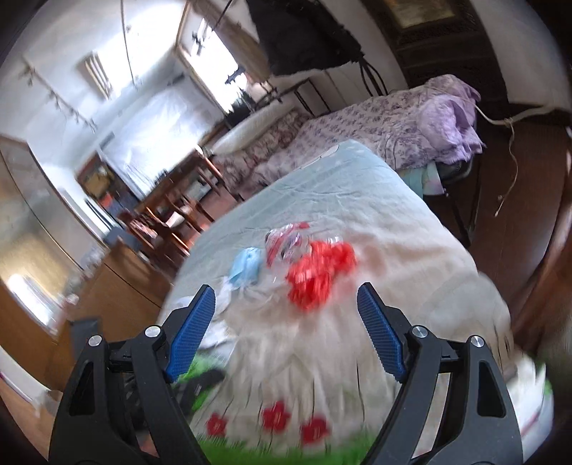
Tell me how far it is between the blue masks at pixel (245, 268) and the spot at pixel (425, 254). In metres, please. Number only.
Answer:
0.202
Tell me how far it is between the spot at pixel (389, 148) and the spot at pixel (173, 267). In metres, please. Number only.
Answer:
1.649
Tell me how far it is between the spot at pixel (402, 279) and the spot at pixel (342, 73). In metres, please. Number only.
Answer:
1.611
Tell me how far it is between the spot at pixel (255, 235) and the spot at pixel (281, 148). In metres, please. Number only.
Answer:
1.269
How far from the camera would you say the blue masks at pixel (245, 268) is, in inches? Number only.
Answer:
10.5
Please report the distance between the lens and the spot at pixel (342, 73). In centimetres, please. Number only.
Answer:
125.2
